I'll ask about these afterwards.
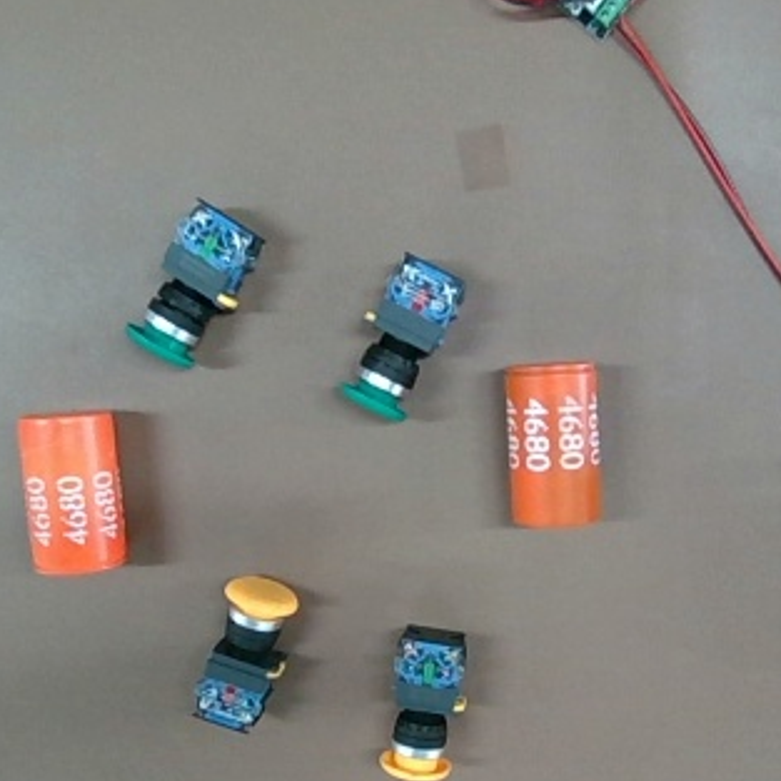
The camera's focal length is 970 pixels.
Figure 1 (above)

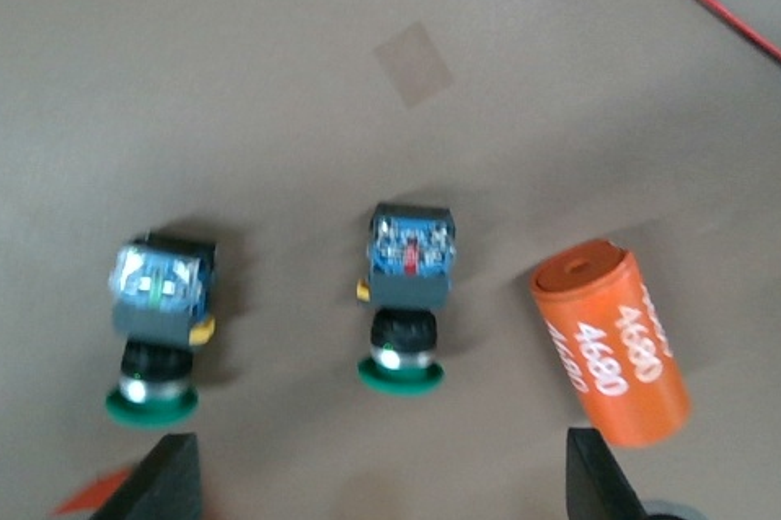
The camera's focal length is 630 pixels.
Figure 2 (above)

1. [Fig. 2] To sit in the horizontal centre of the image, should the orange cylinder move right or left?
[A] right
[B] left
B
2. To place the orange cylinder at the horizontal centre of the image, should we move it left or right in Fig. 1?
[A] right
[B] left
A
